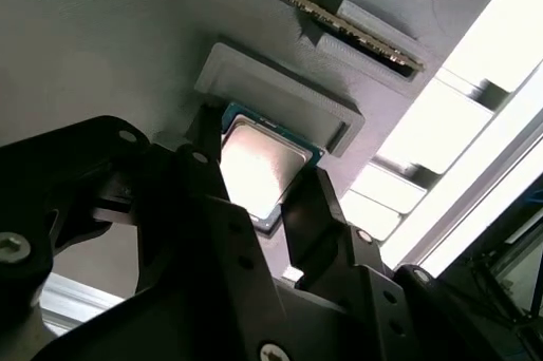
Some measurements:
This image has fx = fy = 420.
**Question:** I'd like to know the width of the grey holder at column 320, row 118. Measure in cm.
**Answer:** 1.8 cm

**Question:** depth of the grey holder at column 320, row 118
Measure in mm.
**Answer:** 148 mm

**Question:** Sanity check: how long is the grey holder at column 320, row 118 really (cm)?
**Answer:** 5.9 cm

